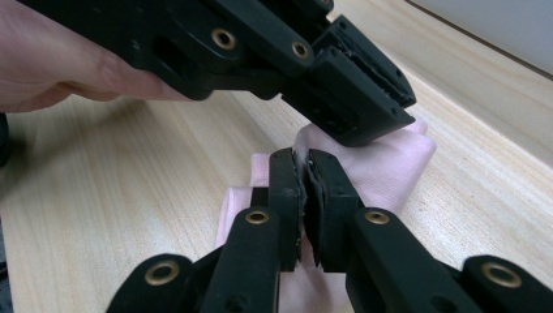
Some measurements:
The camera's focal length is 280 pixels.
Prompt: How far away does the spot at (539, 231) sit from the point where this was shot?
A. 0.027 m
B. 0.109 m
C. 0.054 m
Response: B

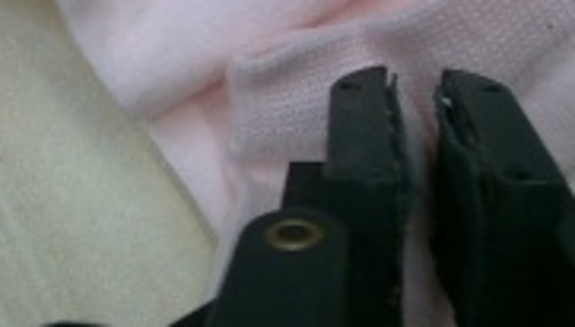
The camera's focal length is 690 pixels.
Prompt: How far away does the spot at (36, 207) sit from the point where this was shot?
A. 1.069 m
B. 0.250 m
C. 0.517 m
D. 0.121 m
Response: D

